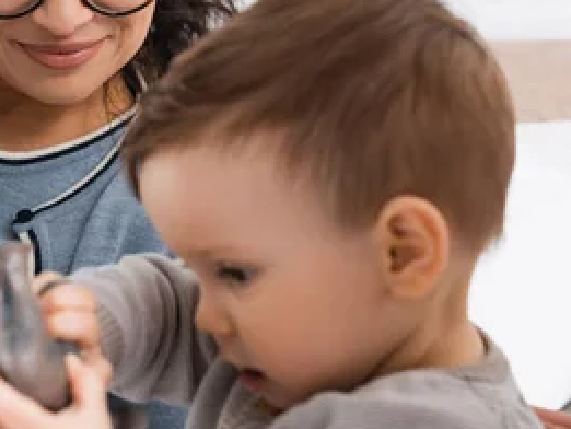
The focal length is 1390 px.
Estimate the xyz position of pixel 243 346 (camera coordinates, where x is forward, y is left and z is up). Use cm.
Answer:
(74, 2, -7)

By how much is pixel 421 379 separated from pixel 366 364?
0.04 metres

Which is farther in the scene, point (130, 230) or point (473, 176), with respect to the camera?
point (130, 230)

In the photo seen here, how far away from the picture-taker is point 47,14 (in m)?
1.12

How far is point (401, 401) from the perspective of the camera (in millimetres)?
689

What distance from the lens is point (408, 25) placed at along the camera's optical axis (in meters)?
0.70

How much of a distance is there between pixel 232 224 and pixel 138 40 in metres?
0.55

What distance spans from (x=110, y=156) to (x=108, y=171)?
16 mm

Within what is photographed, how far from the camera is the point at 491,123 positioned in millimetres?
711

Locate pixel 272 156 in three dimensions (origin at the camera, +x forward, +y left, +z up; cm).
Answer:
(69, 1, 3)

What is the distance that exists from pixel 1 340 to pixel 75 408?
0.05m

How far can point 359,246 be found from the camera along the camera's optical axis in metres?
0.70

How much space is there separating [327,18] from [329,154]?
0.07m

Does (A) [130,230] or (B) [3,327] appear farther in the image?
(A) [130,230]

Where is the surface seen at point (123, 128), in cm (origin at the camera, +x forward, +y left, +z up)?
(128, 15, 8)

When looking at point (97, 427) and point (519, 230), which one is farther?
point (519, 230)

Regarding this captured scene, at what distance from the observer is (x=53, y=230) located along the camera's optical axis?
1.24 metres

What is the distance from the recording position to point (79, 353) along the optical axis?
0.73 metres

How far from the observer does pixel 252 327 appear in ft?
2.36

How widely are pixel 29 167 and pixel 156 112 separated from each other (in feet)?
1.80

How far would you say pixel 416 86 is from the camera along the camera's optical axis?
0.69 m
